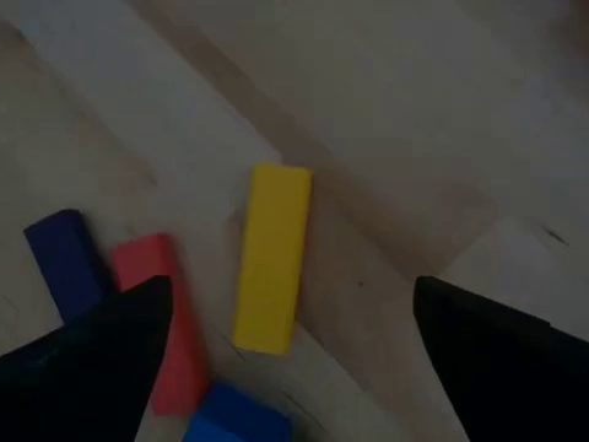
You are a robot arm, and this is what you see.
depth of the yellow long bar at 271,257
Give it in metres. Format: JSON
Answer: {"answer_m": 0.161}
depth of the red bar at 184,355
Give it in metres. Format: JSON
Answer: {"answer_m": 0.165}
Camera distance of the spot at pixel 395,106 (metres)? Format: JSON
Answer: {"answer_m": 0.170}
From this vantage point, how far off is the spot at pixel 508,230 (metres)? Format: JSON
Answer: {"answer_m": 0.167}
Can you estimate how far the spot at pixel 54,125 is from the yellow long bar at 271,257 (metres)? Format: JSON
Answer: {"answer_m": 0.125}
